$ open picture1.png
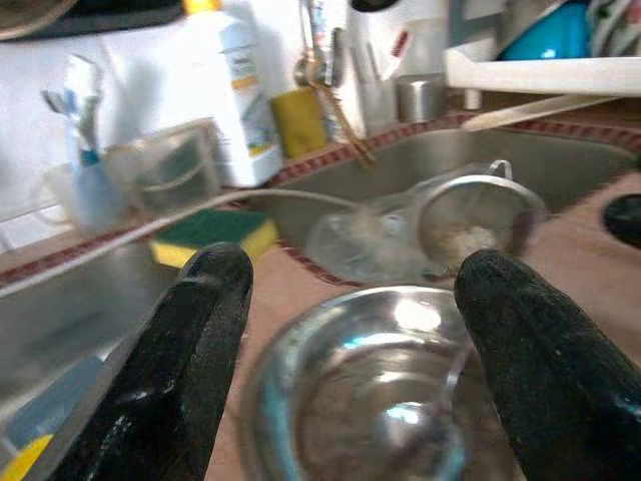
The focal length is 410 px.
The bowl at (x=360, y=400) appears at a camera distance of 20.1cm.
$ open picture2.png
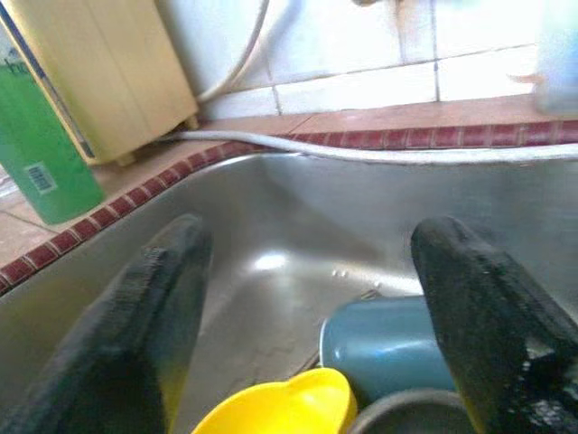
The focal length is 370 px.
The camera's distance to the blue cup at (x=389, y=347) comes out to 22.3cm.
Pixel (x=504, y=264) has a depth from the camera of 7.1cm.
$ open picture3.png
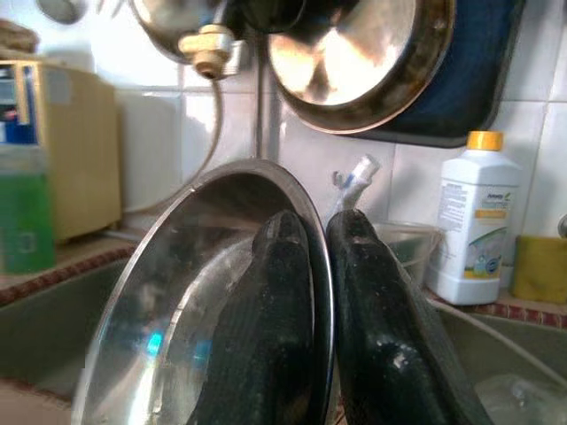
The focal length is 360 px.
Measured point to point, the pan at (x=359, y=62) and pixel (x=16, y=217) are 48.0cm apart.
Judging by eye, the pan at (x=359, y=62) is 45.4cm from the camera.
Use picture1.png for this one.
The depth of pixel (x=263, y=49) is 55.9cm.
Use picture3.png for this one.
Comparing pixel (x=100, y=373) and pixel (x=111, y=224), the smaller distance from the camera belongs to pixel (x=100, y=373).
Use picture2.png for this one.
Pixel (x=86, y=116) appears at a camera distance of 35.9cm.
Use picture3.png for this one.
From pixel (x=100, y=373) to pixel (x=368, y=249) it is 15.8cm.
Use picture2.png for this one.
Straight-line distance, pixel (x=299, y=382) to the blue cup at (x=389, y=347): 6.2cm.
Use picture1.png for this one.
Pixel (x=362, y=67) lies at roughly 58.9cm from the camera.
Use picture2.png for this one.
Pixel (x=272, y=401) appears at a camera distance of 23.3cm.
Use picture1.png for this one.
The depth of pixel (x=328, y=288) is 29.2cm.
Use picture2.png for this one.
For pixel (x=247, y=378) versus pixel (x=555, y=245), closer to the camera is pixel (x=555, y=245).
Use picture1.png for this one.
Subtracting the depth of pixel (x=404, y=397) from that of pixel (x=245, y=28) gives 26.5cm.
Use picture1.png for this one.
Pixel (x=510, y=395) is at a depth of 7.6cm.
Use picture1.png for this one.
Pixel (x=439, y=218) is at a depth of 56.7cm.
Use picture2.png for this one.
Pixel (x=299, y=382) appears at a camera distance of 23.2cm.
